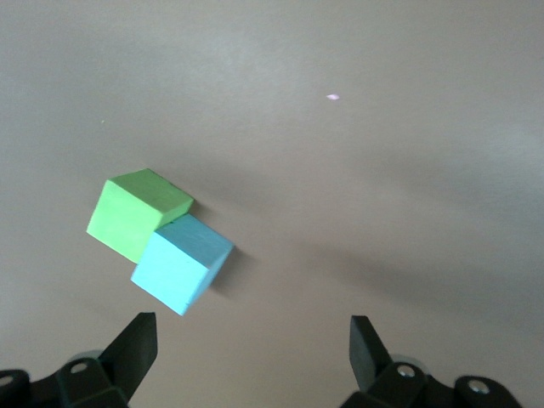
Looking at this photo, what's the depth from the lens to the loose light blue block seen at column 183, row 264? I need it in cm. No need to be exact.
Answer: 29 centimetres
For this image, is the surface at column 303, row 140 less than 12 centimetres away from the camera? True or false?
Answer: false
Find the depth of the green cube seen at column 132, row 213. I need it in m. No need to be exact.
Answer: 0.29 metres
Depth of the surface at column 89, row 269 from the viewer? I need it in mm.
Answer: 391 millimetres
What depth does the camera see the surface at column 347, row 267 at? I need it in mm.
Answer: 318 millimetres
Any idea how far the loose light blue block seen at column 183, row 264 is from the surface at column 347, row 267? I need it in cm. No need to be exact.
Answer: 15 centimetres
